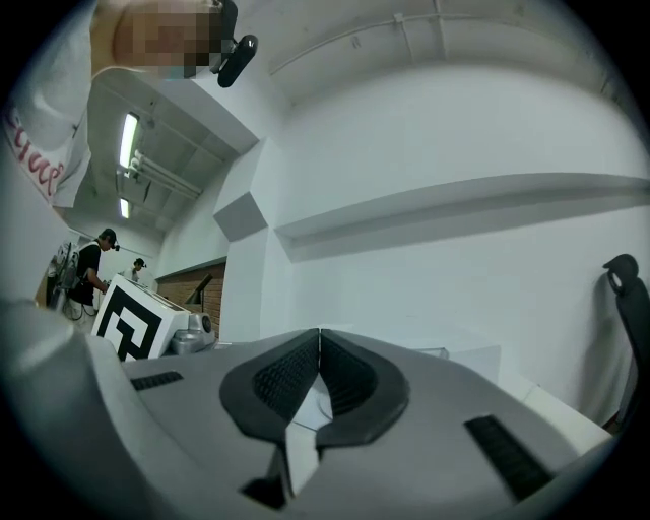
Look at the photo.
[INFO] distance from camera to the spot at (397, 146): 567 mm
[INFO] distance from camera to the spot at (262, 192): 758 mm
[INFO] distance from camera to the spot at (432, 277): 529 mm
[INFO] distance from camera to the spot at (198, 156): 1732 mm
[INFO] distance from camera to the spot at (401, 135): 571 mm
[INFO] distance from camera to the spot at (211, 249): 1227 mm
